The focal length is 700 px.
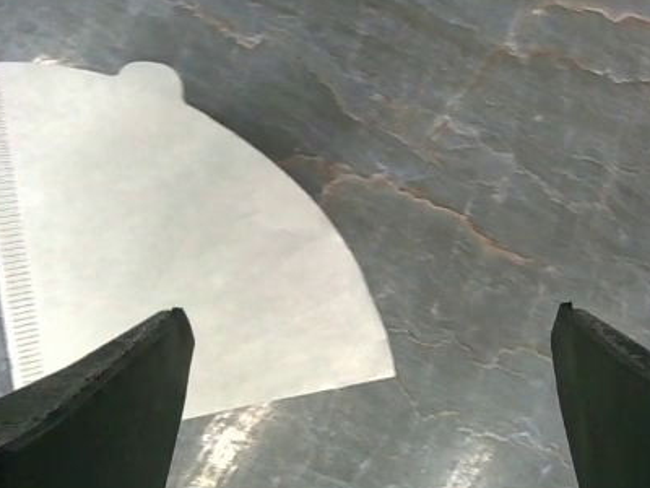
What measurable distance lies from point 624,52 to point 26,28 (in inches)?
7.95

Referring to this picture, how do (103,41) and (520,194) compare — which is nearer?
(103,41)

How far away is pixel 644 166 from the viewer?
263 millimetres

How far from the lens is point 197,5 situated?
213mm

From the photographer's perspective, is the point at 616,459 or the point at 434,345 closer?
the point at 616,459

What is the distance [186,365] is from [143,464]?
0.097 feet

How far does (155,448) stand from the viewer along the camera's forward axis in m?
0.13

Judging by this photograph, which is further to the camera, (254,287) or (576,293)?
(576,293)

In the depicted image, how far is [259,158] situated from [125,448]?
0.12m

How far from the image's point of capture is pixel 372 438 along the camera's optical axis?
25.1cm

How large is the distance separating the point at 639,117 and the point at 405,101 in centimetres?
9.6

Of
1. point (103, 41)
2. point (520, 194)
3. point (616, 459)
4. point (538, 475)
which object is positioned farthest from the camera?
point (538, 475)

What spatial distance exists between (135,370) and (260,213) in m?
0.11

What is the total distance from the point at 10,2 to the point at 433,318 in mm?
164

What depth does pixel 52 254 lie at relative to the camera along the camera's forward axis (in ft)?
0.70

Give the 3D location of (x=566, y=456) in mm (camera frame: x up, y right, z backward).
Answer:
(-85, 97, -275)

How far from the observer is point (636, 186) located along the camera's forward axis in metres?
0.26

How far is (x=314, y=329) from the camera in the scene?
23.4 centimetres

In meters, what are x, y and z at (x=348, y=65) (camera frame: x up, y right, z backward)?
(0.058, 0.008, -0.227)

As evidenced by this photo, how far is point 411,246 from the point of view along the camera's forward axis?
0.24m

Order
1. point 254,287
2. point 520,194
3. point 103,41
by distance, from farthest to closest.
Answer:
point 520,194, point 254,287, point 103,41

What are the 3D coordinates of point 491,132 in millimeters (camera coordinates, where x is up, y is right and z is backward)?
(39, 59, -244)

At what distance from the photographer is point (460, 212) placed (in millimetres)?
246
